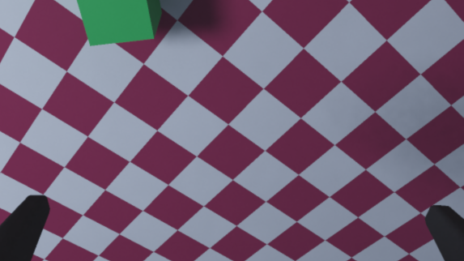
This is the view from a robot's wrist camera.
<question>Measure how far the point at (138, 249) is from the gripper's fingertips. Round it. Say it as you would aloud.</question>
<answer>Twenty-two centimetres.</answer>
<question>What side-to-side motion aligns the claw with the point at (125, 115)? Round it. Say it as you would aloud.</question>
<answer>Left by six centimetres.</answer>
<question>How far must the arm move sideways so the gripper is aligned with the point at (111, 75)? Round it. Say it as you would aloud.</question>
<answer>Left by six centimetres.</answer>
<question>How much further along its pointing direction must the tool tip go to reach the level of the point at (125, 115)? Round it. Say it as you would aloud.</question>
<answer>Thirteen centimetres.</answer>
